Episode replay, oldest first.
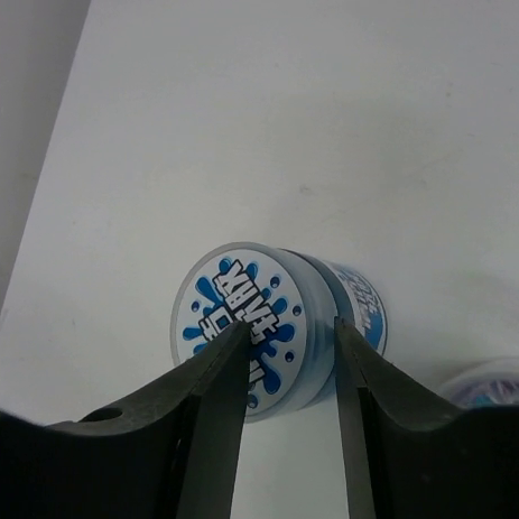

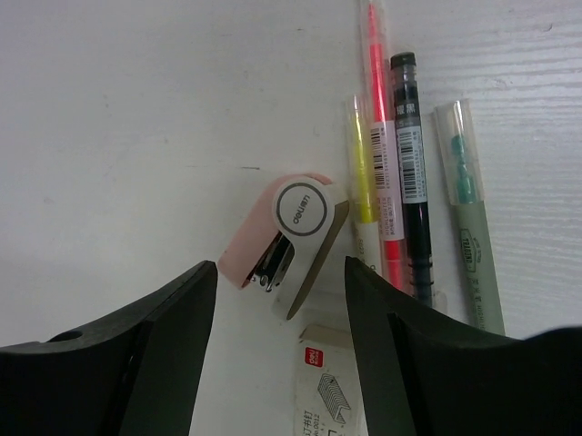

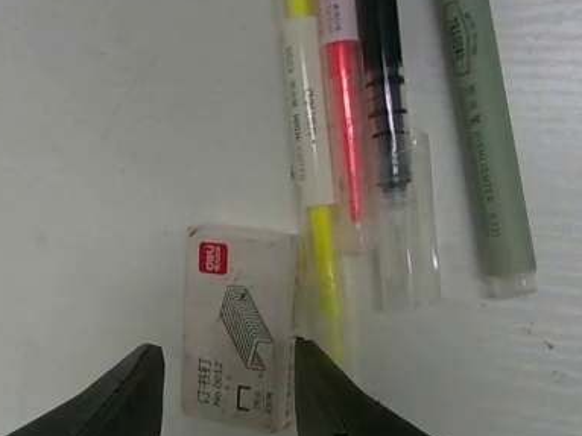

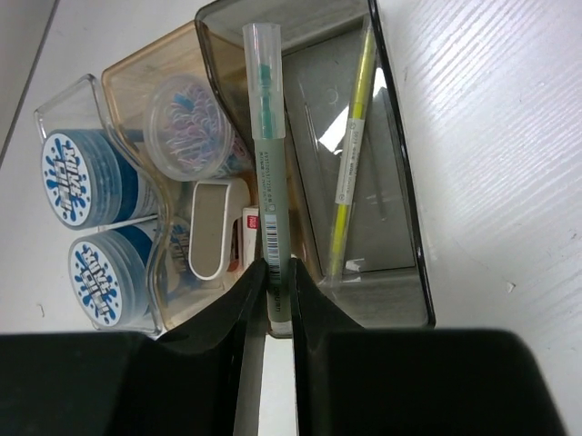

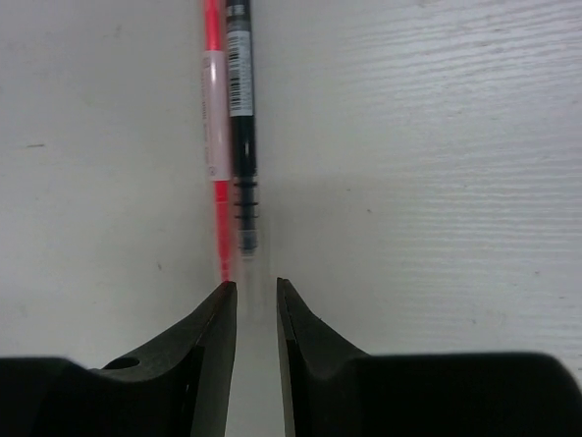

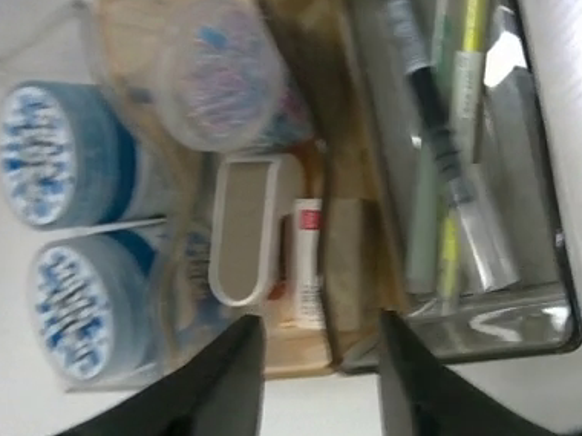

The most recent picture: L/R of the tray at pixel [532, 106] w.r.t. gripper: right
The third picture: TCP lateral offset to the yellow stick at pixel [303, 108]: right 20 mm
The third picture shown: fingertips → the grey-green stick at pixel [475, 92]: 86 mm
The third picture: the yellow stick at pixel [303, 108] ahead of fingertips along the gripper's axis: 55 mm
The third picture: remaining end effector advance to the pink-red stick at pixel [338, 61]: 59 mm
